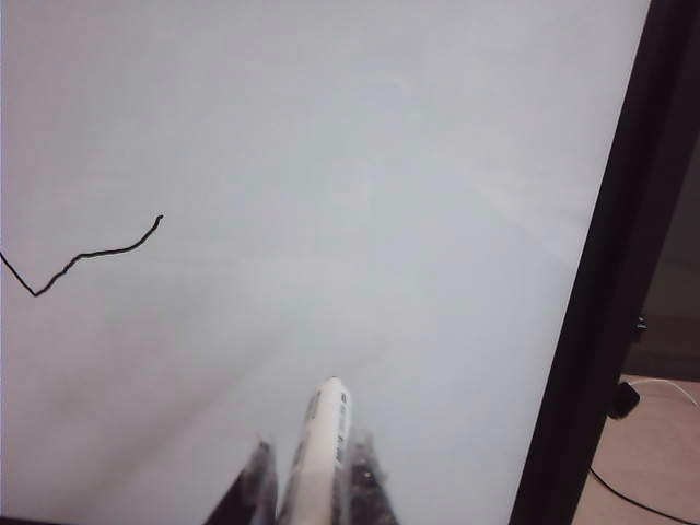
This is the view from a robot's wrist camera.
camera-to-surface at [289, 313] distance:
31 centimetres
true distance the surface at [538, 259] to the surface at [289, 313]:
15 centimetres
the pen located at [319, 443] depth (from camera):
11 centimetres
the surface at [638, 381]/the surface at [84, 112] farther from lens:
the surface at [638, 381]
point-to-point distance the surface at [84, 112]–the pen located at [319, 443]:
26 centimetres
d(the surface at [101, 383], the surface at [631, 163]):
35 centimetres
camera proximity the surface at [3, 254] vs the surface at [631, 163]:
the surface at [631, 163]
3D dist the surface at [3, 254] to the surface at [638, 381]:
226 centimetres
